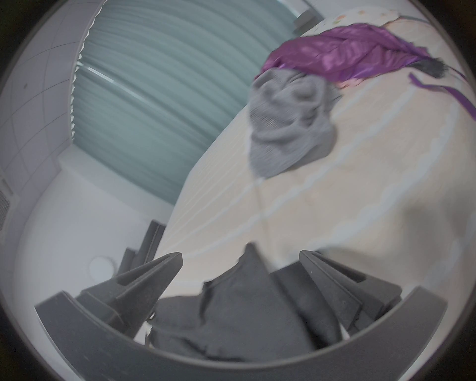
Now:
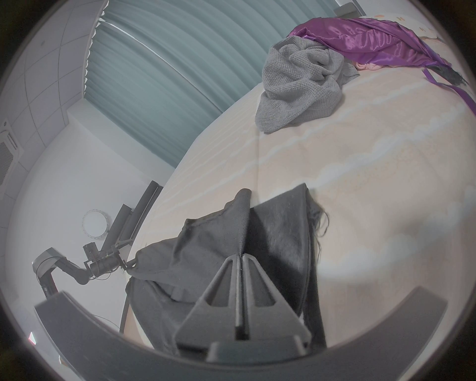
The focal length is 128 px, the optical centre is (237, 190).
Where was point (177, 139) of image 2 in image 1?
[170, 176]
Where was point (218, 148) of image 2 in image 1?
[216, 191]
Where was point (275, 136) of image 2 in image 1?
[275, 183]
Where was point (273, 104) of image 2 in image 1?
[266, 148]
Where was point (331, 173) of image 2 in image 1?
[343, 232]
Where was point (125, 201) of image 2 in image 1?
[128, 245]
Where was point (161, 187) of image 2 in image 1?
[162, 226]
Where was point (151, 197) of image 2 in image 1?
[153, 237]
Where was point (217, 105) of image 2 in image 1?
[203, 137]
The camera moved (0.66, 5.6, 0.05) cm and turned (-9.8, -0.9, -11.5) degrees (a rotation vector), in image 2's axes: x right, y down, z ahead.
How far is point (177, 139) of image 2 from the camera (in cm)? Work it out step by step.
Match in image 1: (170, 176)
Lens distortion: too large to triangulate
Depth ≈ 178.5 cm
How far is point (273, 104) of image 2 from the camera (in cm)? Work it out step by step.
Match in image 1: (266, 148)
Lens distortion: too large to triangulate
Depth ≈ 19.4 cm
